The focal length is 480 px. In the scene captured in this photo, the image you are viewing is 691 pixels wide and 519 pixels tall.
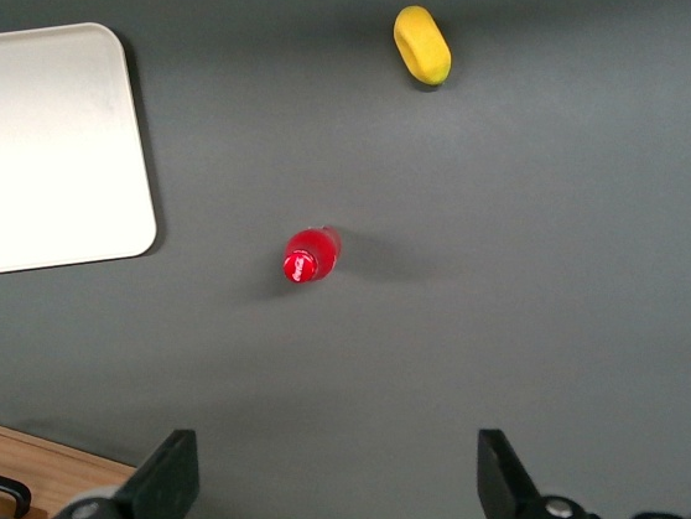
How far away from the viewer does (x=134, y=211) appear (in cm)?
60.0

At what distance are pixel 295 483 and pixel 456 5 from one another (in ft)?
2.093

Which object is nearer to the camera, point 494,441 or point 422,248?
point 494,441

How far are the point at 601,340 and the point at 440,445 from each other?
9.96 inches

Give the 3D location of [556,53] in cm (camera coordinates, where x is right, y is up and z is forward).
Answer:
(25.0, 24.3, 55.9)

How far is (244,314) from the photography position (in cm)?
61.5

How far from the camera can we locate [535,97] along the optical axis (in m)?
0.567

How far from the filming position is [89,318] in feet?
2.034

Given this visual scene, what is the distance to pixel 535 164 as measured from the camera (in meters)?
0.577

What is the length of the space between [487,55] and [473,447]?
0.500 metres

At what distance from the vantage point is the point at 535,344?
23.91 inches

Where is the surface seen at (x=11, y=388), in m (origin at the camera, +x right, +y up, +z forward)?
(-0.438, -0.170, 0.632)

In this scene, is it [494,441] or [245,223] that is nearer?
[494,441]

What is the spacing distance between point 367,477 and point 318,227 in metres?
0.344

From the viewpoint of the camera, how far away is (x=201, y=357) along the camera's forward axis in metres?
0.624

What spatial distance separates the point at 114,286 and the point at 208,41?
32.4cm

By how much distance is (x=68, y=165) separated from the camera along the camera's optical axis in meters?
0.594

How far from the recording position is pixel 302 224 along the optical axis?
0.596m

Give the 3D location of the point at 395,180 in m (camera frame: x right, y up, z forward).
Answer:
(0.062, 0.097, 0.588)

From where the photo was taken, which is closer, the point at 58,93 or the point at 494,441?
the point at 494,441

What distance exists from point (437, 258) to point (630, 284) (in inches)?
9.87
